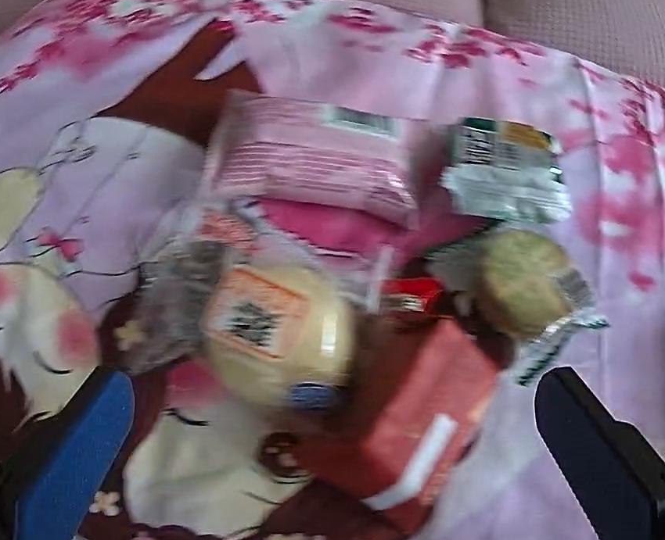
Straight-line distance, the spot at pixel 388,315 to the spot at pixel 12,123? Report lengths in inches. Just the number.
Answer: 10.3
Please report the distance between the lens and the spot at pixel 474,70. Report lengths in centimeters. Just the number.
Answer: 28.1
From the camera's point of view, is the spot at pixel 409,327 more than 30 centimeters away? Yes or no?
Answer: No.
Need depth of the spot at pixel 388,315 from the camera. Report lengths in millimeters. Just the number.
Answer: 192
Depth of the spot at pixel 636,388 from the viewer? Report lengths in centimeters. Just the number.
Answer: 19.3
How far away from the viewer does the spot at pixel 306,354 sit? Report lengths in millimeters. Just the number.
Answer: 166
